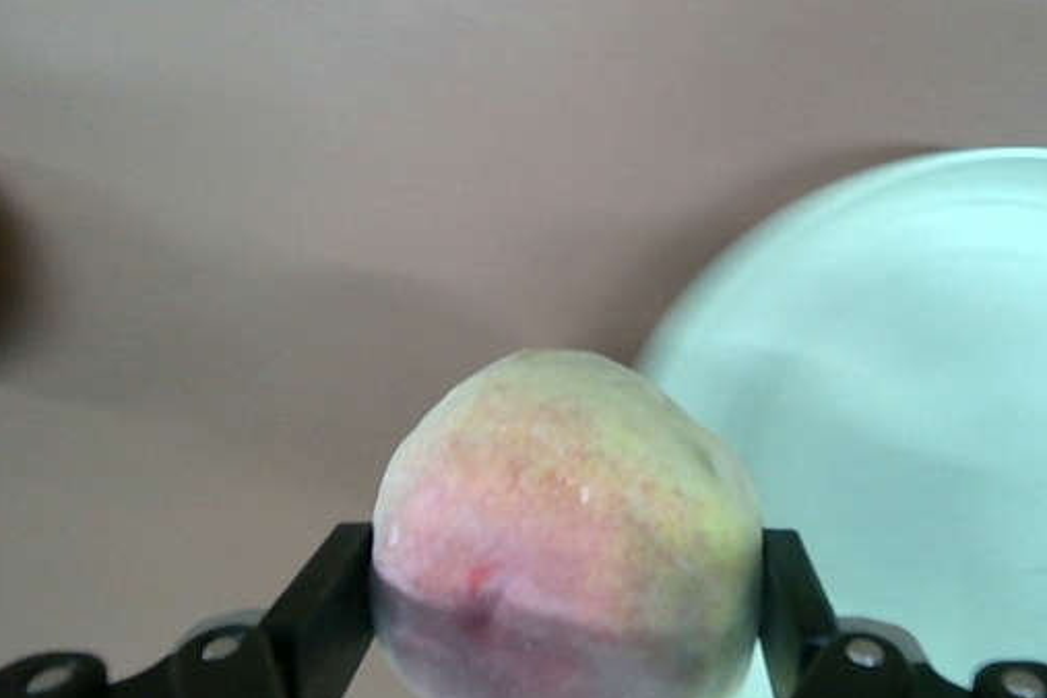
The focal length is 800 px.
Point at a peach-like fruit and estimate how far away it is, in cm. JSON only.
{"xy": [566, 542], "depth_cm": 12.5}
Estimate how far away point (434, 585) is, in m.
0.13
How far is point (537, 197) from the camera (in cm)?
25.6
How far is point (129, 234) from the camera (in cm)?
26.6
